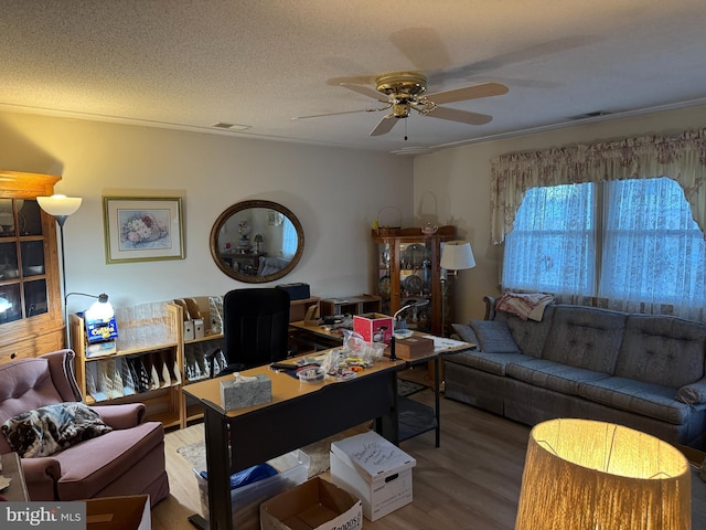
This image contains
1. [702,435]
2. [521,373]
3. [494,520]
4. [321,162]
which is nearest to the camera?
[494,520]

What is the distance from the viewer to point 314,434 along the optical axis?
273cm

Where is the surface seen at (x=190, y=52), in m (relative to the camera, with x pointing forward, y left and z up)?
(2.24, 0.77, 1.00)

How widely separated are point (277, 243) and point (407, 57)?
2582 millimetres

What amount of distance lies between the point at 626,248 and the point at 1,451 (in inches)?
175

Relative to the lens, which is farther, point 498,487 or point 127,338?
point 127,338

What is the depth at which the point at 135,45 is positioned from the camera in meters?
2.14

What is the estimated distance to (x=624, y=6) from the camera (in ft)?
6.06

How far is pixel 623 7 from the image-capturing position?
6.09ft

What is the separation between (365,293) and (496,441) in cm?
232

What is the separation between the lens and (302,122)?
381cm

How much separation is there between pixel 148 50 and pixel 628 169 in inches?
141

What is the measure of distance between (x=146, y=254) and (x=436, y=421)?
264 centimetres

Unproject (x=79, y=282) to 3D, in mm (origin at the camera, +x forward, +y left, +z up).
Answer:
(3605, 2066, -129)

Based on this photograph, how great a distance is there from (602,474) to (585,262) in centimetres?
377

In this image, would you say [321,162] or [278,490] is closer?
[278,490]

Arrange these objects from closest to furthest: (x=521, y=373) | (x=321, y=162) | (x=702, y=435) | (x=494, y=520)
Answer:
1. (x=494, y=520)
2. (x=702, y=435)
3. (x=521, y=373)
4. (x=321, y=162)

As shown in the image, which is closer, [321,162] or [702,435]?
[702,435]

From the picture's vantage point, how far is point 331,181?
16.5 feet

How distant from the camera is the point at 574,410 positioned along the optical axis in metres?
3.50

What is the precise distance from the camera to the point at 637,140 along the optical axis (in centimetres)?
377

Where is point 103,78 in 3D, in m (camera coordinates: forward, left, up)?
(2.62, 1.37, 1.02)

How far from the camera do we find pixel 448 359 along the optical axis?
174 inches
